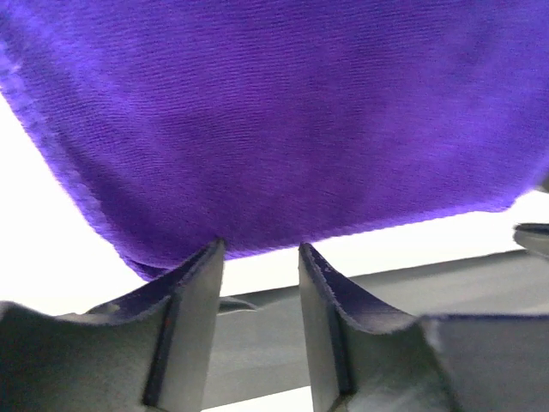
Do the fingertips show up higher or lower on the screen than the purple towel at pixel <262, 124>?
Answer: lower
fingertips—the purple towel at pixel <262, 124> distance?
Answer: 6 cm
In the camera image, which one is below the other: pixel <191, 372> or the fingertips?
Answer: pixel <191, 372>
